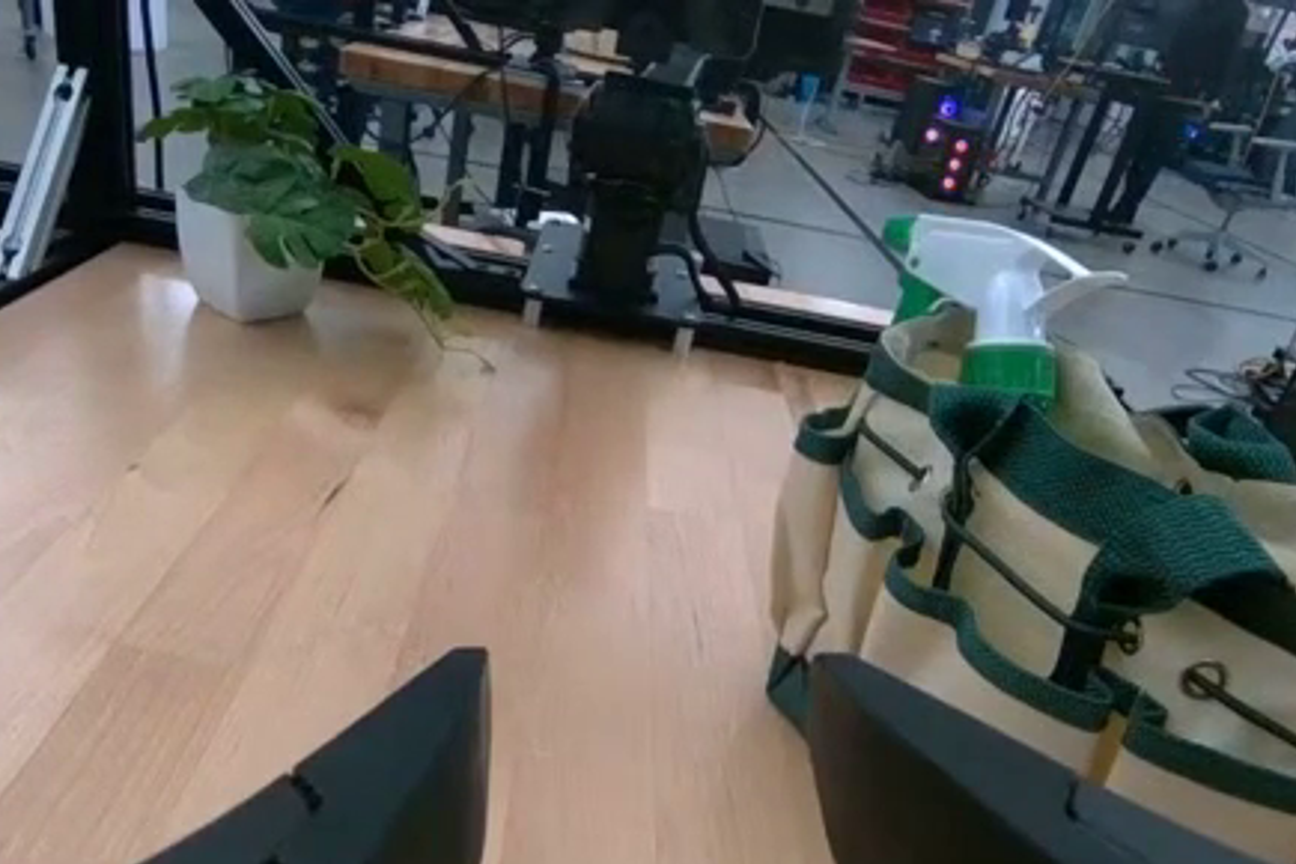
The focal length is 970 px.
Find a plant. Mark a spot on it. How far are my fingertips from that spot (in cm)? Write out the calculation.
Where the fingertips would meet: pixel (666, 695), depth ≈ 10.9 cm
Plant: pixel (326, 210), depth ≈ 51.5 cm
Forward = object depth − fingertip depth = 51.5 − 10.9 = 40.6 cm
Right of the fingertips ≈ -14.2 cm
Down from the fingertips ≈ -19.0 cm
Straight-line distance = √(forward² + right² + down²) = √(40.6² + (-14.2)² + (-19.0)²) = 47.0 cm
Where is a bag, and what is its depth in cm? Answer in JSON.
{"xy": [1234, 630], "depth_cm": 20.6}
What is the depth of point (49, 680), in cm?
30.5
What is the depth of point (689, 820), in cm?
30.0
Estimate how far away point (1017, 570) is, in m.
0.24
